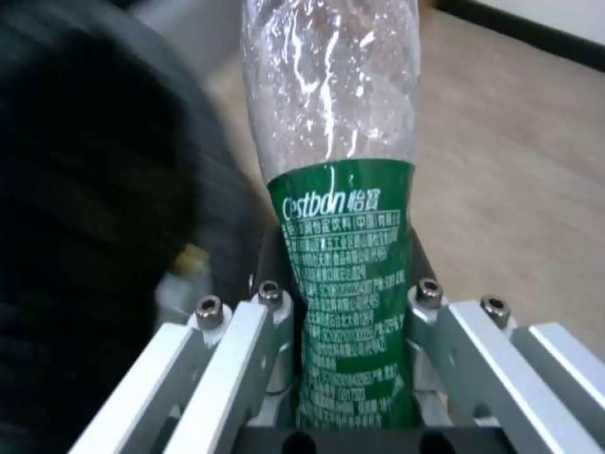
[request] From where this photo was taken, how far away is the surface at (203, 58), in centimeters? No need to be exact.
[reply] 84
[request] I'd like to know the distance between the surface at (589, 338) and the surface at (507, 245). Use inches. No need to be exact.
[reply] 7
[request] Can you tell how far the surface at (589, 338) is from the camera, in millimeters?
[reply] 529
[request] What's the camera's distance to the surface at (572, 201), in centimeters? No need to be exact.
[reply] 66
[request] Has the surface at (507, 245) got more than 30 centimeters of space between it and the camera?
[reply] Yep.
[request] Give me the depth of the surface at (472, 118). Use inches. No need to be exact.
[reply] 31
